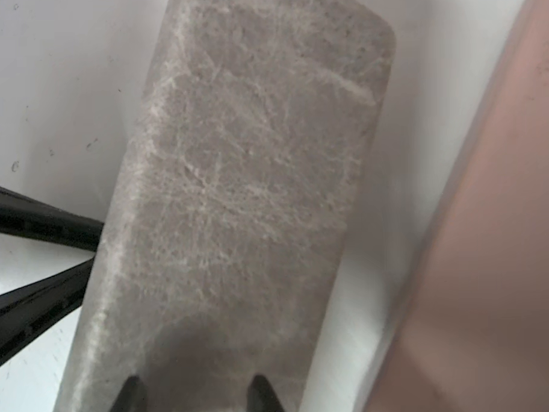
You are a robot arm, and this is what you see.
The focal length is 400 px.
Prompt: What's the distance to the surface at 519,205 from the camera position? Tell me briefly.
Response: Around 121 mm.

Prompt: Tell me how far into the scene the surface at 424,277 sits, measured from the camera. Answer in a sentence.
Response: It's 124 mm away.

Prompt: Would you say the surface at 400,281 lies more than 230 mm from where the camera is? Reply YES or NO.
Response: NO

